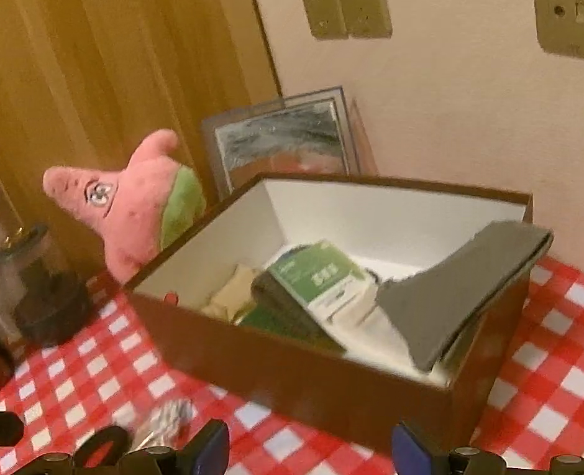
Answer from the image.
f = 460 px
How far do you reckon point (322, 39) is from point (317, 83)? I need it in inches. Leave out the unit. 3.4
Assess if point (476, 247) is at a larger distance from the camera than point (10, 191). No.
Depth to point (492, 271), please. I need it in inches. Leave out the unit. 12.1
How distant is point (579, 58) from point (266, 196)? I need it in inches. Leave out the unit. 16.3
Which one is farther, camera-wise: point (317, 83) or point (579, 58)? point (317, 83)
